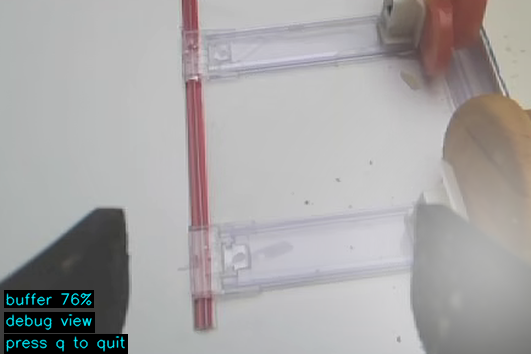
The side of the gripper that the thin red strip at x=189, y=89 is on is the left.
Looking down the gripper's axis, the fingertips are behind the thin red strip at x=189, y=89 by 26.3 cm.
